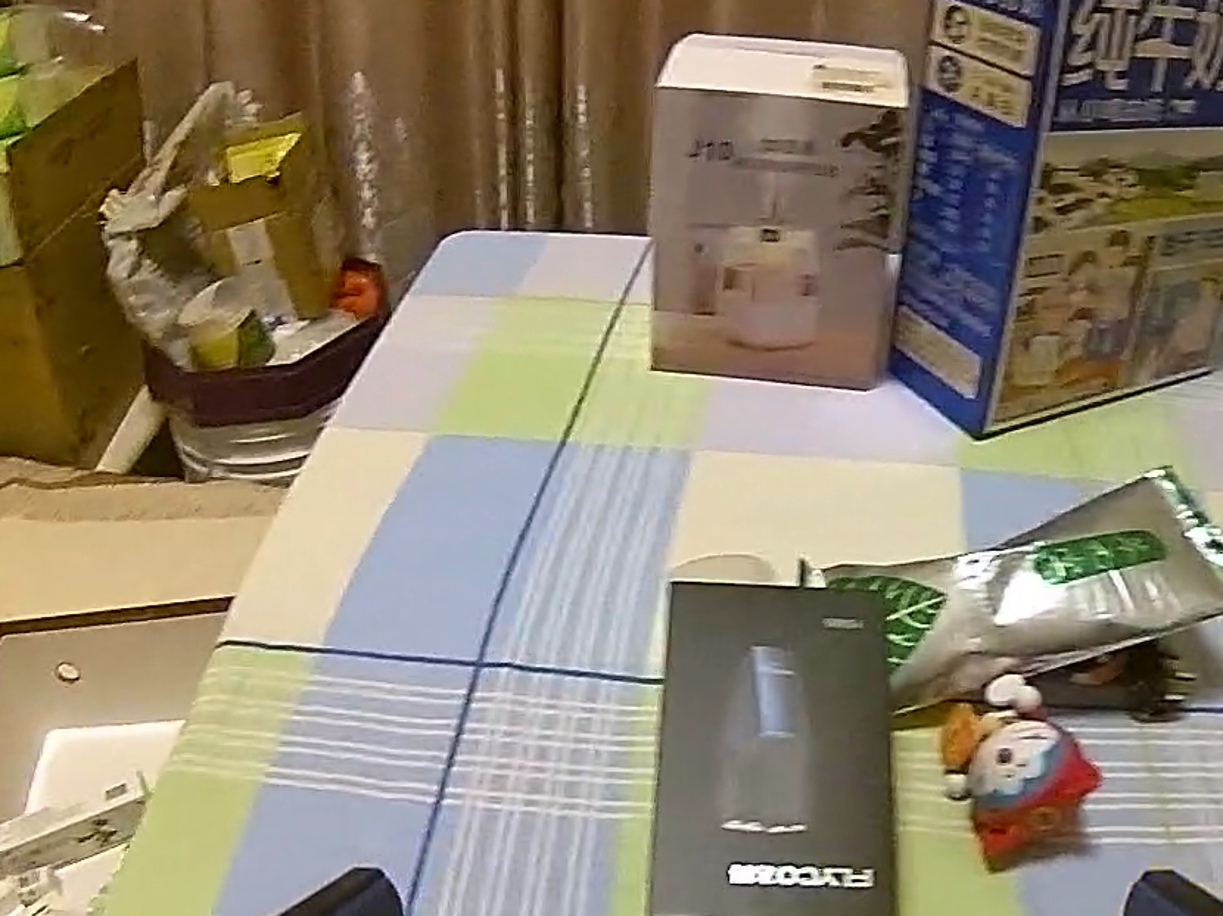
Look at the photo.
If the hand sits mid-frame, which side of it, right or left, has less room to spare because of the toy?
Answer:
Right
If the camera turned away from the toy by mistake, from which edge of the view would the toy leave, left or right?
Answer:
Right
